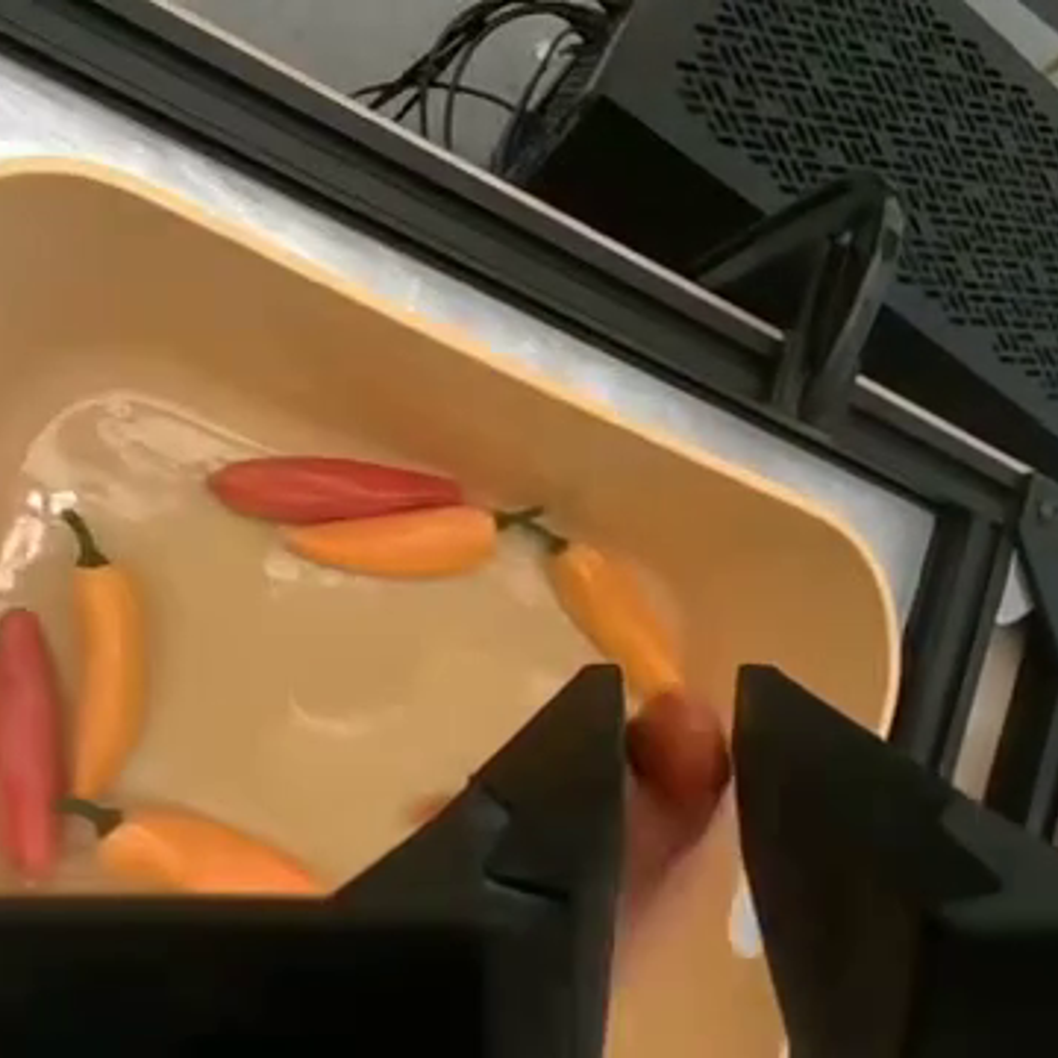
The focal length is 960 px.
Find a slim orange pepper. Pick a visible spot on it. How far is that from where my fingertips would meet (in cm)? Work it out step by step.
Where the fingertips would meet: pixel (688, 701), depth ≈ 10.9 cm
Slim orange pepper: pixel (110, 709), depth ≈ 20.9 cm
Ahead = object depth − fingertip depth = 20.9 − 10.9 = 10.0 cm
Right of the fingertips ≈ -11.7 cm
Down from the fingertips ≈ 1.9 cm
Total distance = √(ahead² + right² + down²) = √(10.0² + (-11.7)² + 1.9²) = 15.5 cm
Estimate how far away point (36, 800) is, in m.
0.206
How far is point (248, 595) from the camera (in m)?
0.228
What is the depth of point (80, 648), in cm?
21.2
